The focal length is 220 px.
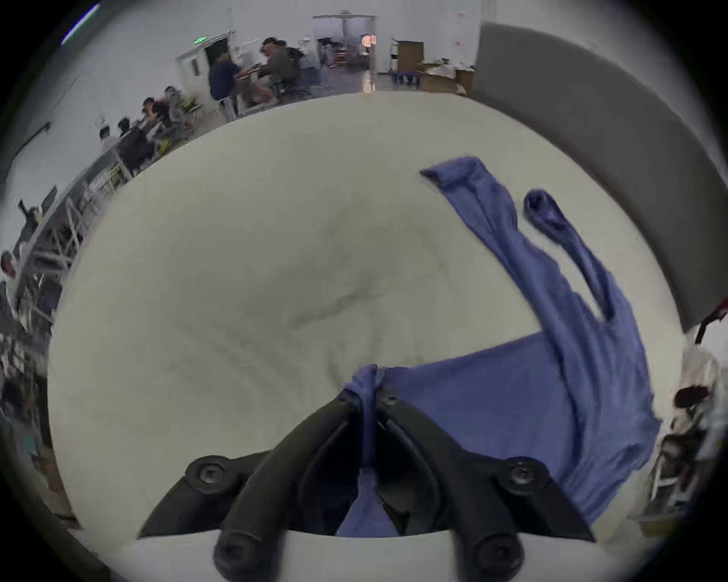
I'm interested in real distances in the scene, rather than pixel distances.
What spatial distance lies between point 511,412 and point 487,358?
0.06 meters

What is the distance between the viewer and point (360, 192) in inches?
10.50

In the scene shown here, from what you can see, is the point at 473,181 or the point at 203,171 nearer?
the point at 473,181

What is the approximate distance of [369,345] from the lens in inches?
6.78

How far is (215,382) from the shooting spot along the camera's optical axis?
0.15 meters

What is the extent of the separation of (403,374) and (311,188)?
0.26m

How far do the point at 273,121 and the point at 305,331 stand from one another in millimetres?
665

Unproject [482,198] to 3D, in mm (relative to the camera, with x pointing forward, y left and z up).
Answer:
(244, -159, 125)

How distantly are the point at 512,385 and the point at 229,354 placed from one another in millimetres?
256

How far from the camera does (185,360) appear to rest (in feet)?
0.53

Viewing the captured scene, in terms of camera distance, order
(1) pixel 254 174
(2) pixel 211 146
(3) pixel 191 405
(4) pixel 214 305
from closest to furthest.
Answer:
1. (3) pixel 191 405
2. (4) pixel 214 305
3. (1) pixel 254 174
4. (2) pixel 211 146

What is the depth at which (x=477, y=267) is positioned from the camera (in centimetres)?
20.9

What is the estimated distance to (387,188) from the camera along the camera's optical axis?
27.0cm

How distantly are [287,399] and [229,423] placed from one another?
5.9 centimetres

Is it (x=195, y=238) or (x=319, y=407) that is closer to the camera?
(x=319, y=407)

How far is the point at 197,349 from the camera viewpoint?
0.546 ft

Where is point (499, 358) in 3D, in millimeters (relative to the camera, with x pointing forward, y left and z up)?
(163, -121, -60)

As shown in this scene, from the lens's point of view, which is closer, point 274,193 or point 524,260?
point 524,260

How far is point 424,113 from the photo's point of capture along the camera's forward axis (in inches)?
18.90

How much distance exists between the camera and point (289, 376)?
0.16 meters

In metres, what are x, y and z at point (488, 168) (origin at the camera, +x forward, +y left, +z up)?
(0.316, -0.230, 0.228)

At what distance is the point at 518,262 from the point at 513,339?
0.297 feet

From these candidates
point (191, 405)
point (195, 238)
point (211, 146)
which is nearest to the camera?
point (191, 405)
